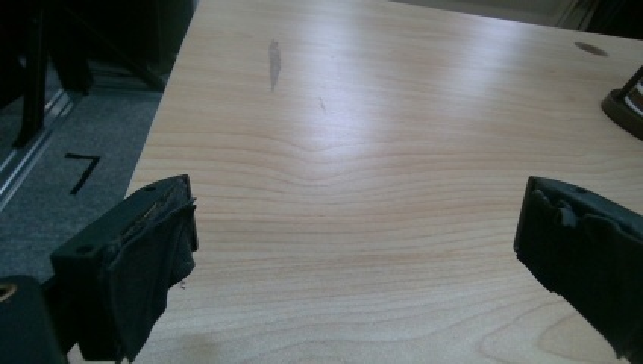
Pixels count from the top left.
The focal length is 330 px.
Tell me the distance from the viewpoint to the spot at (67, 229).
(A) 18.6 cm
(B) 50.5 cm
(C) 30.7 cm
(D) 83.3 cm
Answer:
(D)
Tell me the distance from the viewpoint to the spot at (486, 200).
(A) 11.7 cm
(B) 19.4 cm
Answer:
(B)
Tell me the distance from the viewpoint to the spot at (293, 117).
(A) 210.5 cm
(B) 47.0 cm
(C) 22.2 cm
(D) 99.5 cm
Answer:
(C)
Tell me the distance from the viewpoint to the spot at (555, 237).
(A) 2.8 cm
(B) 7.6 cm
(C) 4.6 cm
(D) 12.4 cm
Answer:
(B)
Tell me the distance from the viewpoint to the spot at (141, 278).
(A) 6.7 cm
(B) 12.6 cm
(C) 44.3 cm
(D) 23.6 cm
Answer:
(A)
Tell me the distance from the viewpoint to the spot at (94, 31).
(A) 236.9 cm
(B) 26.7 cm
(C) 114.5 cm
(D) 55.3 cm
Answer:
(C)
